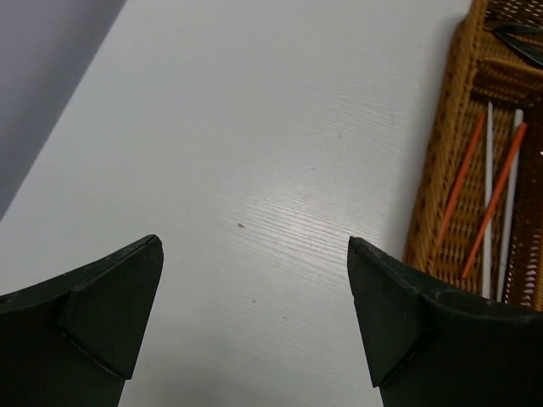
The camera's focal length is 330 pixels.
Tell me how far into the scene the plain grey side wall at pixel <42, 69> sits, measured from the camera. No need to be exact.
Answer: 40 cm.
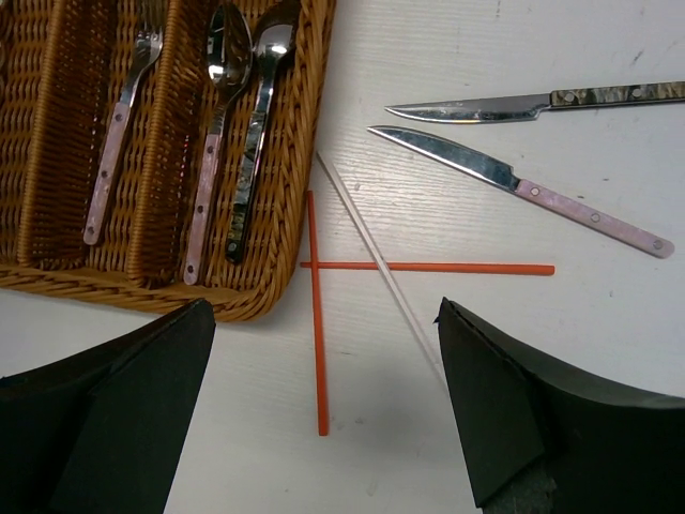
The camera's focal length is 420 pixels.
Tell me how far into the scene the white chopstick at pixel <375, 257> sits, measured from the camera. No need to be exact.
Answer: 32 cm.
